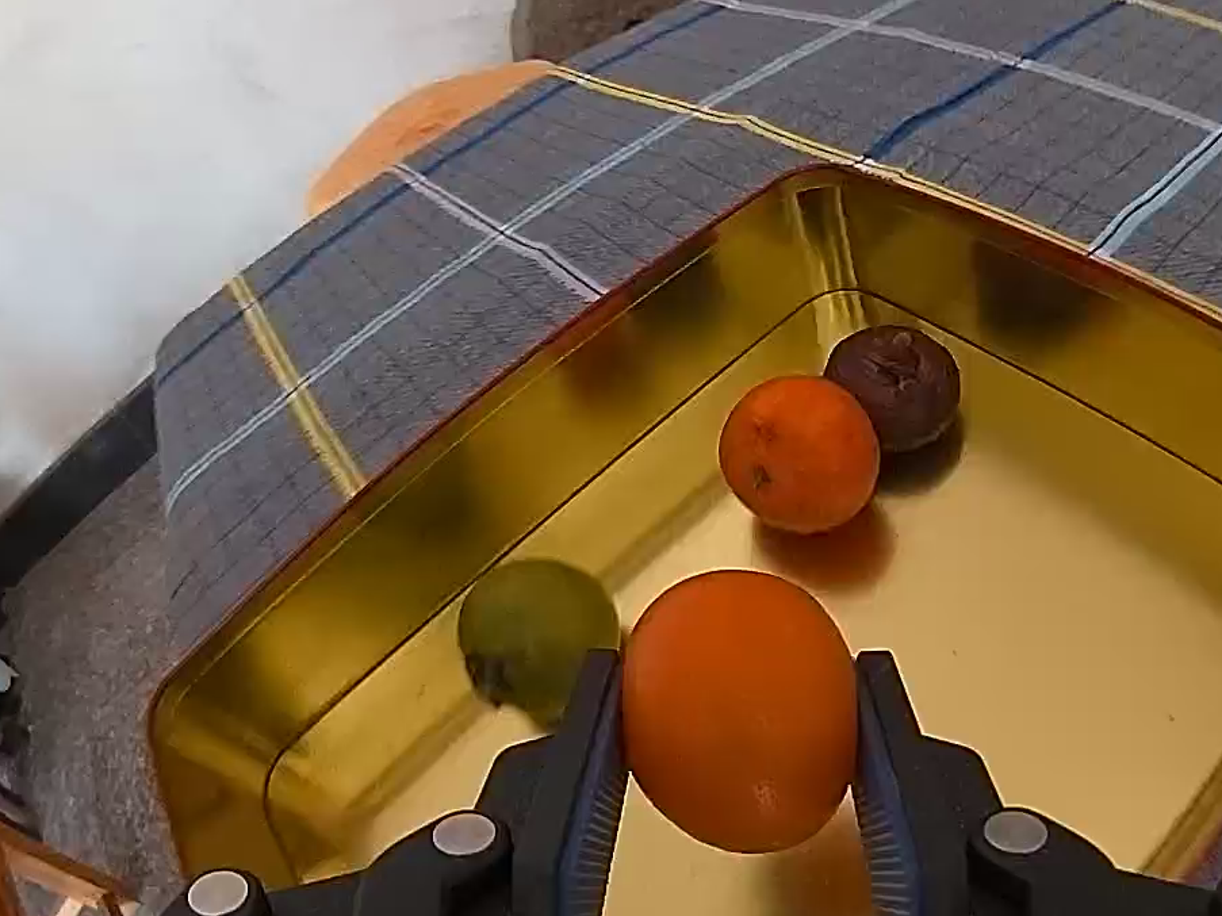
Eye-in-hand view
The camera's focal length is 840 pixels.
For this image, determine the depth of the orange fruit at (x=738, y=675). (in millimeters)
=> around 102 millimeters
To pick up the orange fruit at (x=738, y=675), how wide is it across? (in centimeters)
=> around 3.0 centimeters
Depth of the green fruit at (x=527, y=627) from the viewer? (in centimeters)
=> around 17.1 centimeters
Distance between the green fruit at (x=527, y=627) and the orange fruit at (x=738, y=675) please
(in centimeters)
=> around 8.2 centimeters
